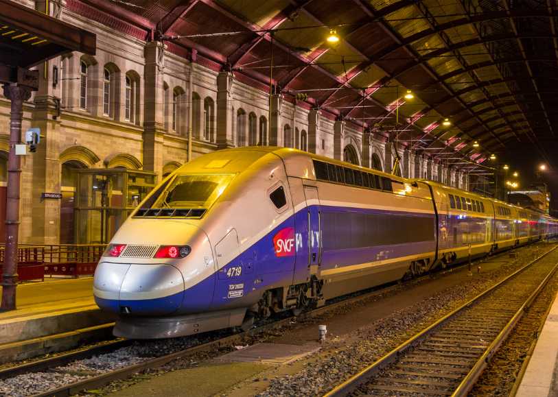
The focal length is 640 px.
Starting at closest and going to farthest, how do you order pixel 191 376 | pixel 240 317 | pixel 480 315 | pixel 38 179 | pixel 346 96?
pixel 191 376
pixel 240 317
pixel 480 315
pixel 38 179
pixel 346 96

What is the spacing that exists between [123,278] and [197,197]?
2169 mm

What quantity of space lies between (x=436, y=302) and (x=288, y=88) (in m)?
27.2

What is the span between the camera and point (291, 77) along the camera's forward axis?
4069 cm

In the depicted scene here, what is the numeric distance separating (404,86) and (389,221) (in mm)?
35028

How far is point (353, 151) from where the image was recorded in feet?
180

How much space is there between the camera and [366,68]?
43.5 meters

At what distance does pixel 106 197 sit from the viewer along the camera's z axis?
78.9ft

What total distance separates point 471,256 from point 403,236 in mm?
14258

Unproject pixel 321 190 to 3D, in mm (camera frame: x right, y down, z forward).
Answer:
(928, -165, 13867)

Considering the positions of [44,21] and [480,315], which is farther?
[480,315]

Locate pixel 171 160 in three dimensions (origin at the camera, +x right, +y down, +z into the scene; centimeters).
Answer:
(-540, -189, 3184)

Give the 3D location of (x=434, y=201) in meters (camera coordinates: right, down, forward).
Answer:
(5.93, 0.10, 24.19)

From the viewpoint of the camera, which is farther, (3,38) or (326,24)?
(326,24)

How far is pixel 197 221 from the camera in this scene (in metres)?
10.2

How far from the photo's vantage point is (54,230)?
2464cm

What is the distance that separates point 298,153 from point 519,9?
30.8 m

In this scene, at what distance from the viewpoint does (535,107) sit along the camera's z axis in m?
72.0

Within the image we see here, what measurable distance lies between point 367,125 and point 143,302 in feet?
160

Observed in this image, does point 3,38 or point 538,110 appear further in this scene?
point 538,110

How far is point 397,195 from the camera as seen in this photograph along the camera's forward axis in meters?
19.5

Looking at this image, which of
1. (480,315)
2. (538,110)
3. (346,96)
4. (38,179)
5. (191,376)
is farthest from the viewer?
(538,110)

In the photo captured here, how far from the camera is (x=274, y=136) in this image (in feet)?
133
